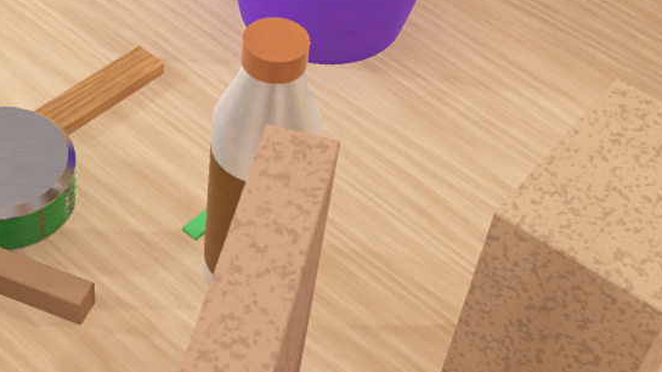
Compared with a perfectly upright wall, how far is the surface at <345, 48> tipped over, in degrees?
12°
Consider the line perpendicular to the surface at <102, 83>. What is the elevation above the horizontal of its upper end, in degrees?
90°
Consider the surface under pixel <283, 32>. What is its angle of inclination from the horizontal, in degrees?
0°
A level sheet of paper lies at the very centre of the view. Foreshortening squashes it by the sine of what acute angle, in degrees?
47°
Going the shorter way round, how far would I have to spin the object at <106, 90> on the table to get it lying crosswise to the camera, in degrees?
50°
